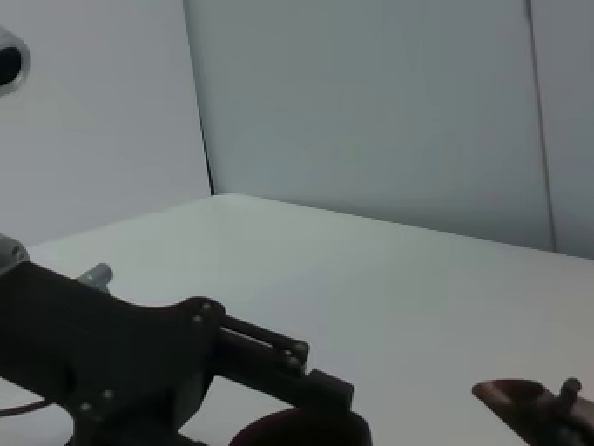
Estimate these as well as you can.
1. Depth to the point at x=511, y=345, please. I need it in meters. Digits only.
0.571
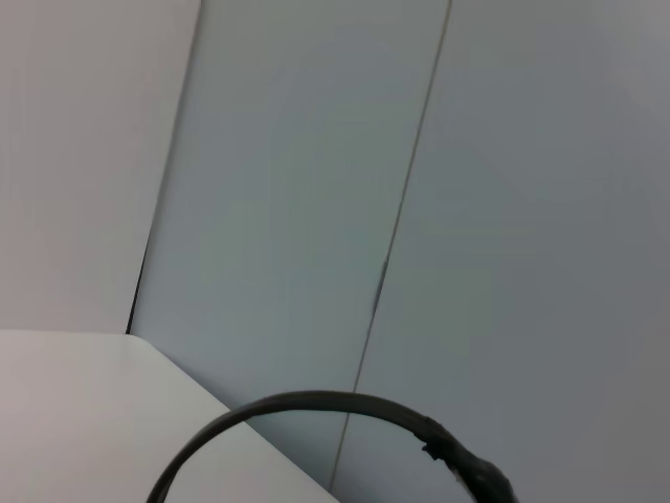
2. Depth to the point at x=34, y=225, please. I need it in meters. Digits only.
0.719
